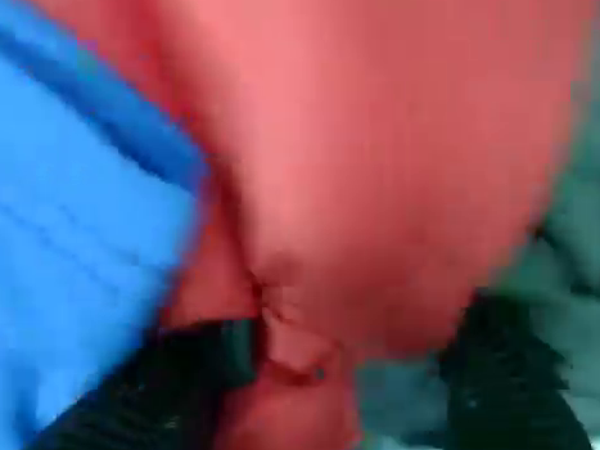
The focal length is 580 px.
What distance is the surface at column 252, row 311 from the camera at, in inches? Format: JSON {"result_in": 4.4}
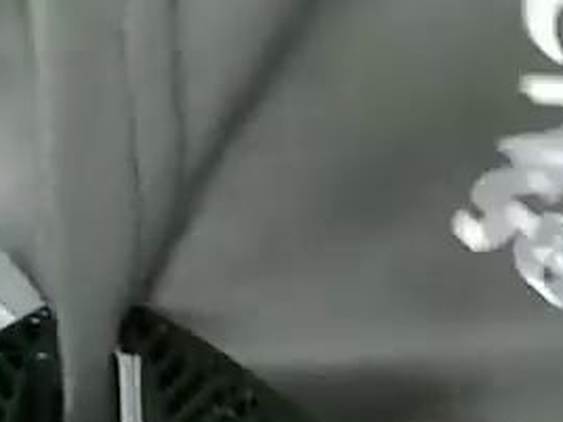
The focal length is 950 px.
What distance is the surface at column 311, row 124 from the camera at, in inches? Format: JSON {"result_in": 5.3}
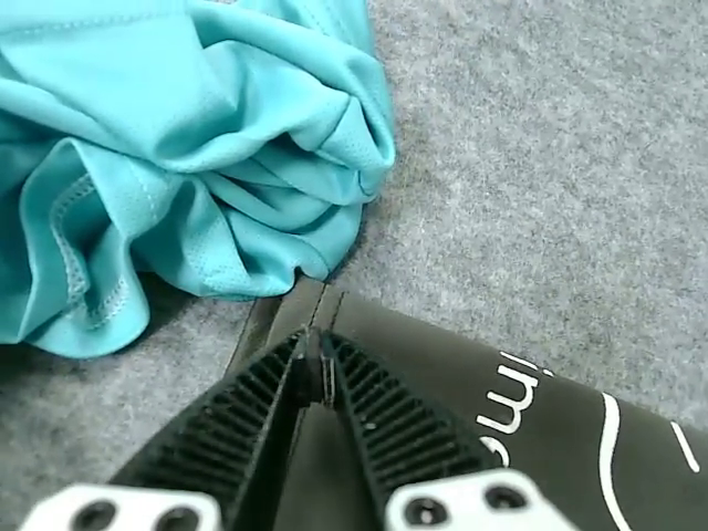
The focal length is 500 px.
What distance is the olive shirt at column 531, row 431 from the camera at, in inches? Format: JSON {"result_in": 5.7}
